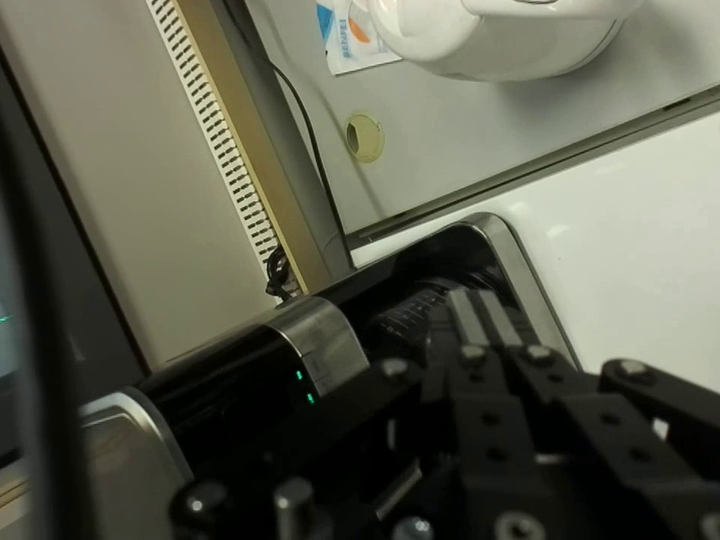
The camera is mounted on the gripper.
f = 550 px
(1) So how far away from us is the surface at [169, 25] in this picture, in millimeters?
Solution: roughly 738 mm
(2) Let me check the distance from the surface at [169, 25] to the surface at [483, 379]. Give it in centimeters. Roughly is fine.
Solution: roughly 76 cm
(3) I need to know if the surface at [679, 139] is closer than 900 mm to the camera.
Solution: yes
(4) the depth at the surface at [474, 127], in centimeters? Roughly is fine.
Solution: roughly 67 cm
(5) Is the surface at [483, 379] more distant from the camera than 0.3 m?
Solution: no
